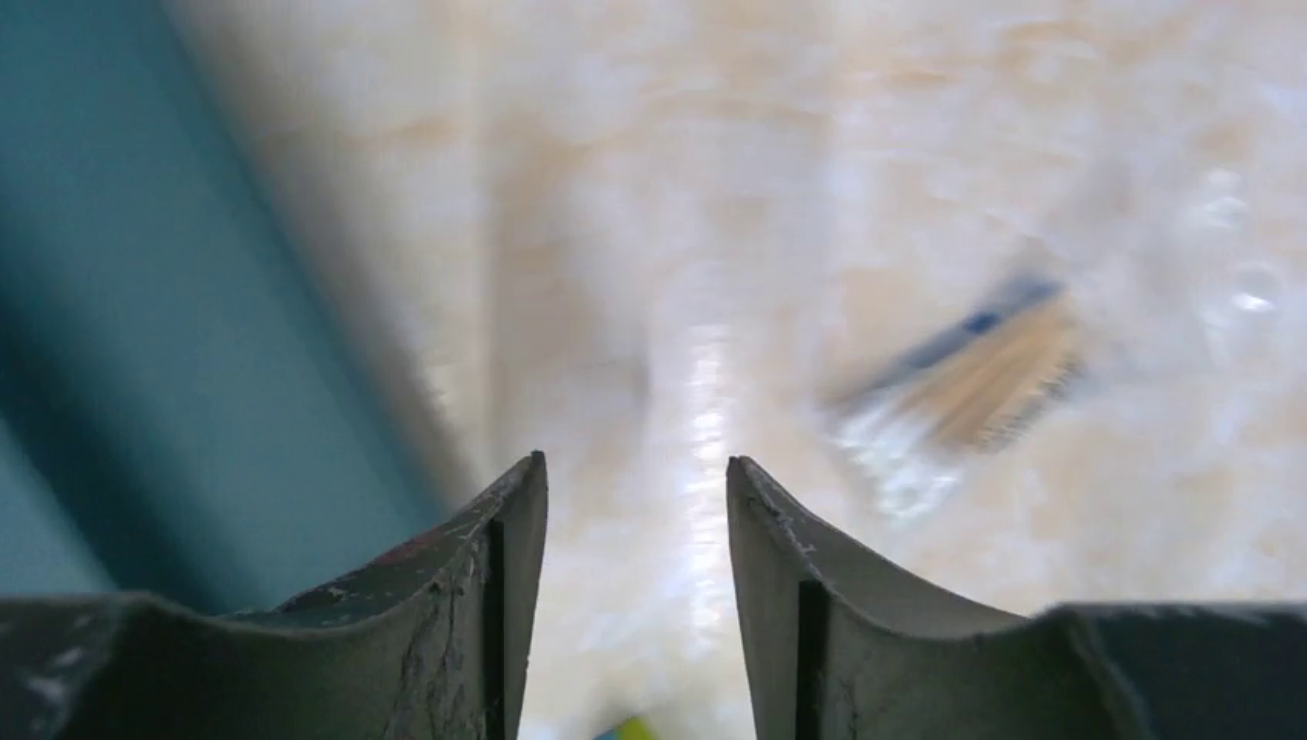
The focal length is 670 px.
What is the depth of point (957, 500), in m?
0.222
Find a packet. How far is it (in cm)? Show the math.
Pixel: (1122, 304)
Edge pixels: (828, 430), (1245, 227)
Span in the image = √((1245 - 828)² + (430 - 227)²) = 464 px
True span ≈ 15.8 cm
Distance = focal length × true span / span in the image = 670 × 15.8 / 464 = 22.8 cm
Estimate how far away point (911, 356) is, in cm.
21.0
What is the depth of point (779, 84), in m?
0.189
